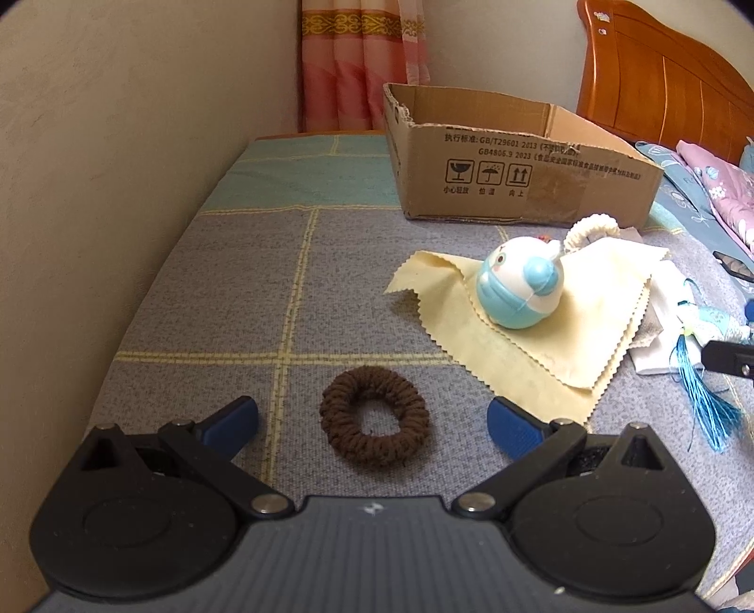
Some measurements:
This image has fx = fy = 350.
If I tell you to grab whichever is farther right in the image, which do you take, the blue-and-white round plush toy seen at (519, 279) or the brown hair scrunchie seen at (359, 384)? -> the blue-and-white round plush toy
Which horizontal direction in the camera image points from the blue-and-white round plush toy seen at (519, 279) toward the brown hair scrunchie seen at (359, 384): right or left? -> left
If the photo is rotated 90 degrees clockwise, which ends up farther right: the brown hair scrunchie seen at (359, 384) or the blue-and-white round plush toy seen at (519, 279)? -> the blue-and-white round plush toy
